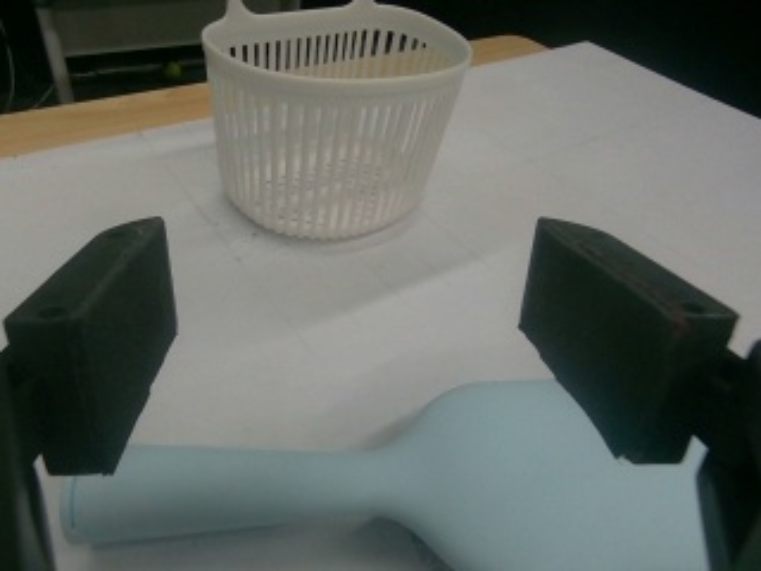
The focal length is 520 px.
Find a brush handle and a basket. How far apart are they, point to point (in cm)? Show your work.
Brush handle: pixel (181, 491), depth ≈ 15.8 cm
Basket: pixel (343, 139), depth ≈ 24.2 cm
Difference in the image plane ≈ 14.2 cm
Depth difference = 24.2 - 15.8 = 8.4 cm
Distance = √(difference in the image plane² + depth difference²) = √(14.2² + 8.4²) = 16.5 cm
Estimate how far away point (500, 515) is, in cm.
15.5
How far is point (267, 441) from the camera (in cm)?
20.2
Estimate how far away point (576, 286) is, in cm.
9.5
